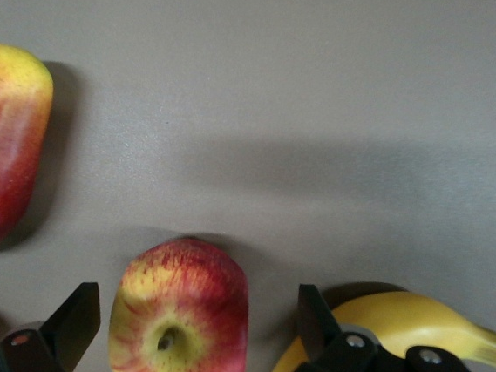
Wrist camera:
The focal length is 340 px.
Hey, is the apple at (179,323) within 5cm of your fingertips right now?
Yes

